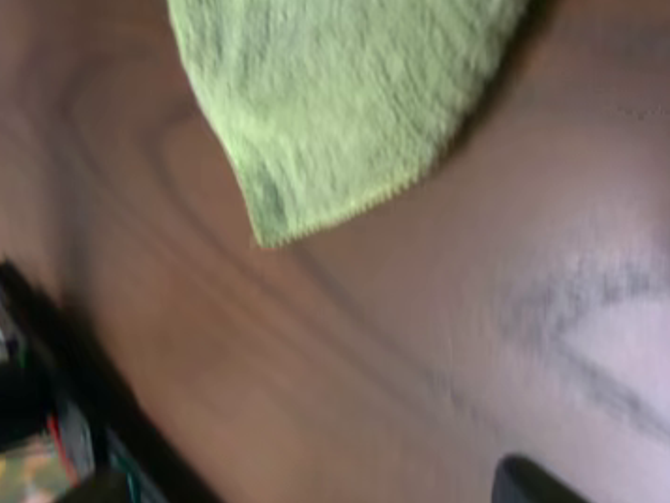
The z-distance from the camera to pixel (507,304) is 0.139 metres.
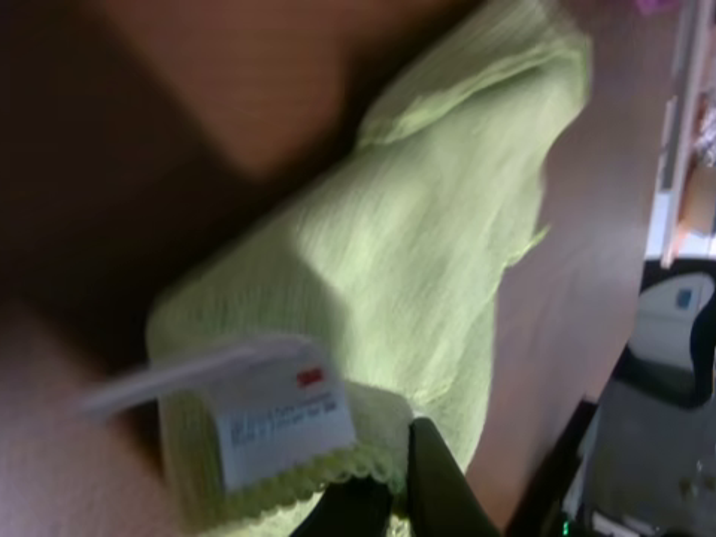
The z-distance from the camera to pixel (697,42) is 0.874 metres.
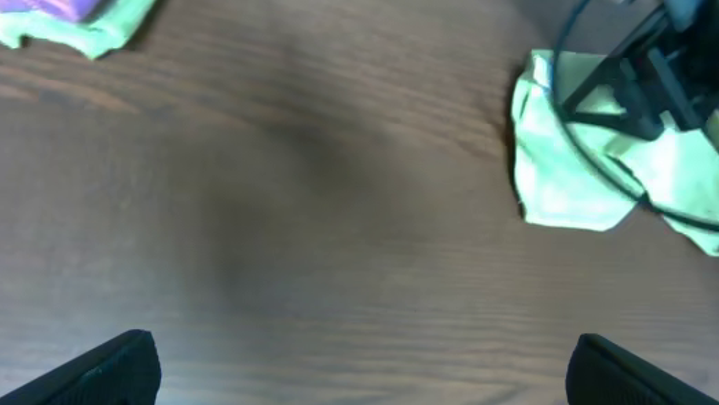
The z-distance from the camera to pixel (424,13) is 0.405 metres.
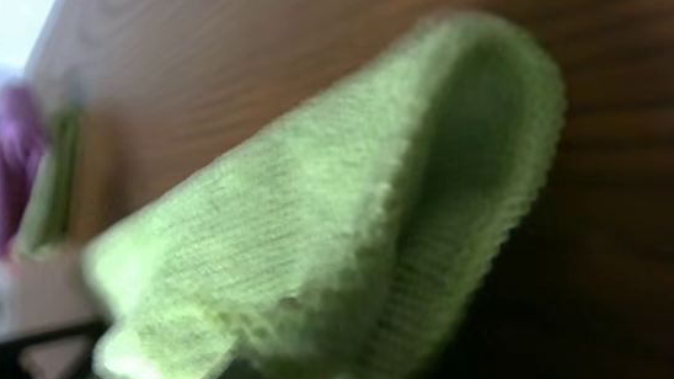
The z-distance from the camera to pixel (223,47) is 0.163 metres.
